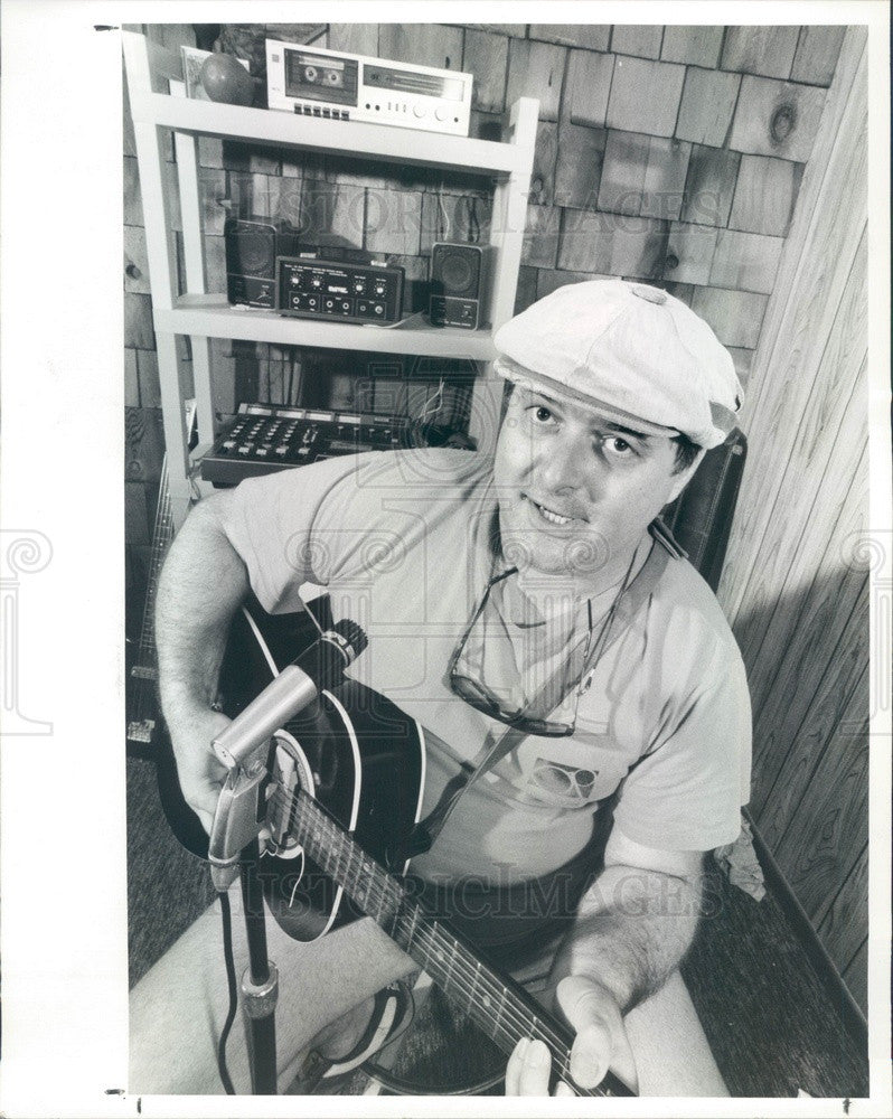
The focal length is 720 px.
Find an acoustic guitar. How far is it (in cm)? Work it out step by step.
Position in the image: (357, 838)
Edge pixels: (226, 657), (579, 1093)
Size in pixels = √((579 − 226)² + (1093 − 657)²) = 561 px
Real size ≈ 59.0 cm
Distance = focal length × real size ÷ size in pixels = 720 × 59.0 ÷ 561 = 75.7 cm
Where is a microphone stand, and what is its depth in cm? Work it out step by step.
Position in the image: (245, 827)
Edge pixels: (252, 1089), (342, 619)
Size in pixels = √((342 − 252)² + (1089 − 619)²) = 479 px
Real size ≈ 49.4 cm
Distance = focal length × real size ÷ size in pixels = 720 × 49.4 ÷ 479 = 74.3 cm
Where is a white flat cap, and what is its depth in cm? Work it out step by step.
Position in the image: (626, 358)
Edge pixels: (509, 320), (740, 396)
Size in pixels = √((740 − 509)² + (396 − 320)²) = 243 px
Real size ≈ 22.3 cm
Distance = focal length × real size ÷ size in pixels = 720 × 22.3 ÷ 243 = 66.1 cm
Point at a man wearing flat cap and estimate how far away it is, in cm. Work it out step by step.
Position in the image: (500, 694)
Edge pixels: (366, 1052), (590, 285)
Size in pixels = √((590 − 366)² + (1052 − 285)²) = 799 px
Real size ≈ 81.1 cm
Distance = focal length × real size ÷ size in pixels = 720 × 81.1 ÷ 799 = 73.1 cm
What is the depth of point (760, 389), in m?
0.70
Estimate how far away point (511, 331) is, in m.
0.68
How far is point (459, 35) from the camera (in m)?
0.67
